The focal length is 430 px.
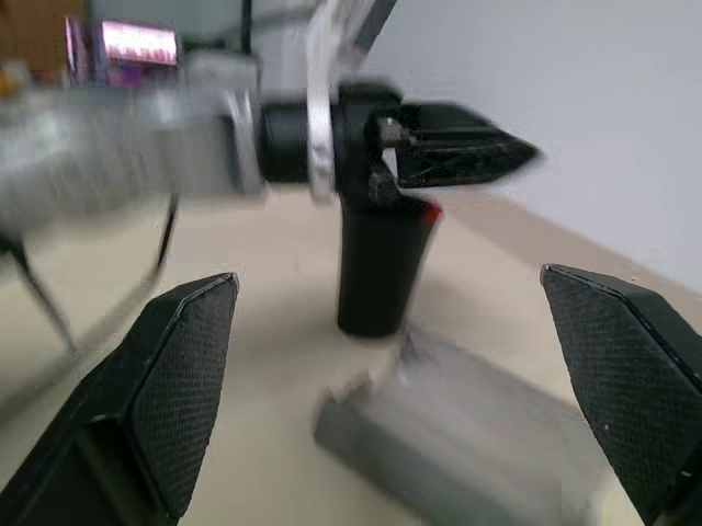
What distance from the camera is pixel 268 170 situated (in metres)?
0.22

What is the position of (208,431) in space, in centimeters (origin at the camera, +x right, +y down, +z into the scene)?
(-2.6, 3.2, 8.2)

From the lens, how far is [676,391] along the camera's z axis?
61mm

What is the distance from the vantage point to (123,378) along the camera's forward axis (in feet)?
0.20

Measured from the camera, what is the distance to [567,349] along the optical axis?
9.2cm

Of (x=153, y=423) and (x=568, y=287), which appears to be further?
(x=568, y=287)

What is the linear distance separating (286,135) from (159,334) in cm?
16.3

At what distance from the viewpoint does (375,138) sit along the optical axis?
212 mm

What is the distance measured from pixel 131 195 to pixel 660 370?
213 mm

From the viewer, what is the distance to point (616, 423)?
0.07 m

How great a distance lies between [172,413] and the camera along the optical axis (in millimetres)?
67

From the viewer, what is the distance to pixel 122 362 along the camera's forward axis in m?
0.06

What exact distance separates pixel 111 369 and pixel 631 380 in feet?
0.27

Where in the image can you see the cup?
(380, 269)

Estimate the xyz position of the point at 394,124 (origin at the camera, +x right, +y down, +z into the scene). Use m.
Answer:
(0.023, -0.066, 0.209)

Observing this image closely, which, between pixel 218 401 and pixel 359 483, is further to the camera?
pixel 359 483

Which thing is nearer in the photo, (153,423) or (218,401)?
(153,423)
